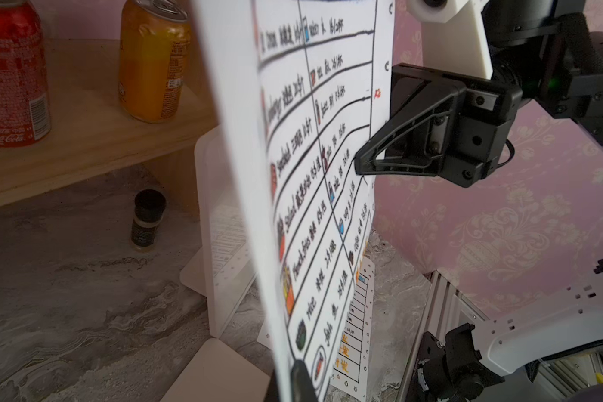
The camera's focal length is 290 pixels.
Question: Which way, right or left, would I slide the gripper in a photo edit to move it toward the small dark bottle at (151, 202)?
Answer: left

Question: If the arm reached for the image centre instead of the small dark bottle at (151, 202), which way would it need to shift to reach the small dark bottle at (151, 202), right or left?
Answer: left

